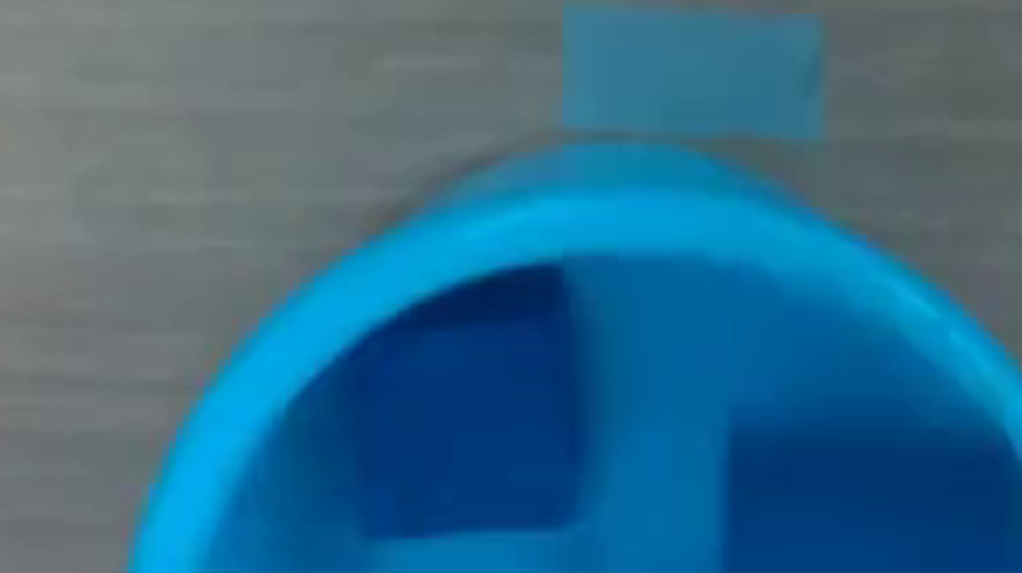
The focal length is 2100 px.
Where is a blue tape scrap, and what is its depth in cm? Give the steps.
Position in the image: (671, 70)
Endpoints: (566, 66), (824, 76)
Size in pixels = √((824 - 566)² + (76 - 66)²) = 258 px
Physical size ≈ 3.3 cm
Depth = focal length · physical size / size in pixels = 2100 · 3.3 / 258 = 26.9 cm
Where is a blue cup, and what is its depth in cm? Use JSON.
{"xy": [612, 440], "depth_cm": 27.6}
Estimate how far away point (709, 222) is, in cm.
20.3
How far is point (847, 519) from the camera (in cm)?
26.1
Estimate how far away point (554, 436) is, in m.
0.247
